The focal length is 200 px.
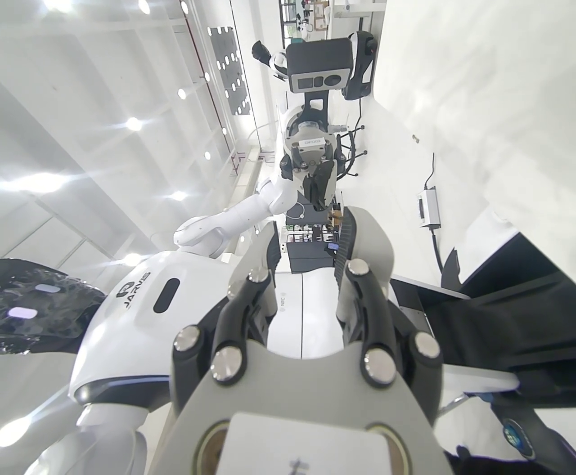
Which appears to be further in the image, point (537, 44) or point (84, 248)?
point (84, 248)

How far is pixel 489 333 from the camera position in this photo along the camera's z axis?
1.690 feet

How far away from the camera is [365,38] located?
2.311 m

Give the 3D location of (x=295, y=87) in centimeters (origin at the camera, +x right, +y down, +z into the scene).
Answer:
(-1.1, -16.2, 24.1)

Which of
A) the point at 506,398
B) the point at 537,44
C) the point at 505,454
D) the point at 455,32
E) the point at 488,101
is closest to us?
the point at 537,44

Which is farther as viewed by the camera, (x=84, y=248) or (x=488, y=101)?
(x=84, y=248)

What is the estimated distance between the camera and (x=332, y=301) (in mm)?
380

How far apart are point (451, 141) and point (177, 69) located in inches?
290.50

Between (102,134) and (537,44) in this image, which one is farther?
(102,134)

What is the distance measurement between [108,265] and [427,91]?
5.351 metres

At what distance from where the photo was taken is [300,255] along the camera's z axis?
185.80 inches

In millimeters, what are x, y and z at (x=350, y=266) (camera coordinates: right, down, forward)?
(20, 19, 88)

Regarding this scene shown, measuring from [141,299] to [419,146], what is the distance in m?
1.841

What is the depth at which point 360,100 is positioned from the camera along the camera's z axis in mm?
3060

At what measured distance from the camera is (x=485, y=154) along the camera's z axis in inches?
8.53

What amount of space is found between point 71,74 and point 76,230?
2.621 m

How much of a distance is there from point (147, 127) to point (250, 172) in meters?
3.117

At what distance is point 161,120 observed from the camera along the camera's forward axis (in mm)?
4889

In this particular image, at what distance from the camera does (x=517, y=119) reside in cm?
18.2

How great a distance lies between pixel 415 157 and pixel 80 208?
5157mm

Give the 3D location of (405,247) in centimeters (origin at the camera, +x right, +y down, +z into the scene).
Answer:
(86.8, 21.9, 172.8)

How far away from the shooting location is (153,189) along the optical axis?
4.676 metres

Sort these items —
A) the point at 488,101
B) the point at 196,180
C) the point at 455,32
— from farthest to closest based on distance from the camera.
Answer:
the point at 196,180 → the point at 455,32 → the point at 488,101
